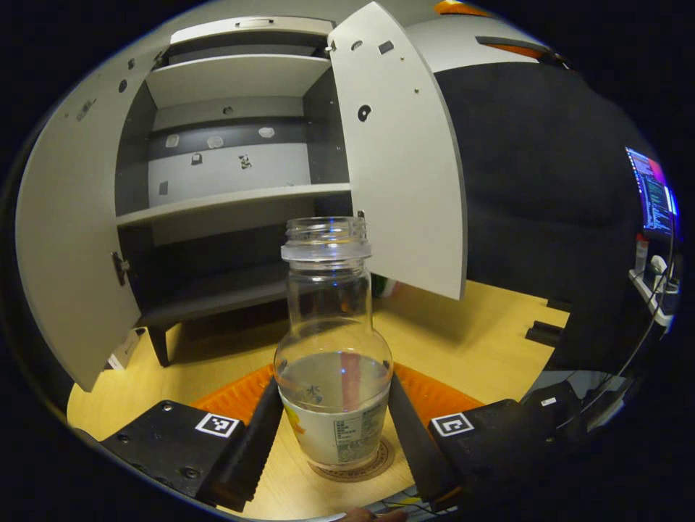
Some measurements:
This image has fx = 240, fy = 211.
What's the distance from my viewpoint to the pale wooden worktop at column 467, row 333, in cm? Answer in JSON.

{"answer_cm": 39.2}

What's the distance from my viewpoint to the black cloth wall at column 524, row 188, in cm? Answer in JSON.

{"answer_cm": 97.8}

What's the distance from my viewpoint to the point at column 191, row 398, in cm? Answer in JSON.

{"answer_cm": 24.8}

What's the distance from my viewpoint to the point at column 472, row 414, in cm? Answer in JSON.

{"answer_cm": 6.5}

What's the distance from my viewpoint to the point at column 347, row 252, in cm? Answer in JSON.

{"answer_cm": 9.4}

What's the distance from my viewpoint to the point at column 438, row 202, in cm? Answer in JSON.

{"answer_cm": 28.2}

